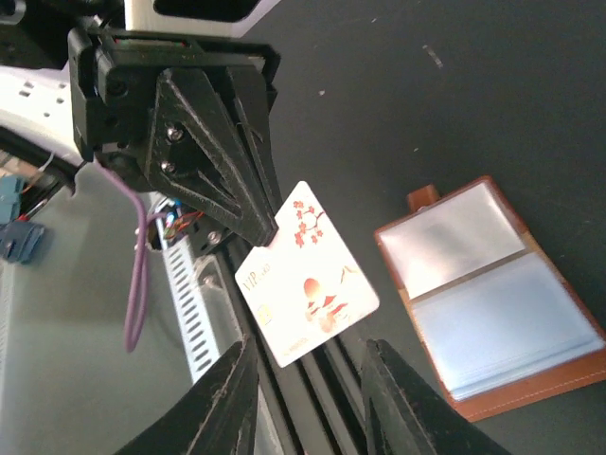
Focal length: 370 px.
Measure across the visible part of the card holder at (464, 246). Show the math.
True span: about 15.0 cm
Opposite edges: (449, 195), (540, 399)
Apparent span = sqrt((540 - 449)^2 + (399 - 195)^2) = 223 px
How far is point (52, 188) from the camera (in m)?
0.74
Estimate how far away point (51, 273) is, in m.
0.61
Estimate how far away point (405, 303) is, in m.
0.29
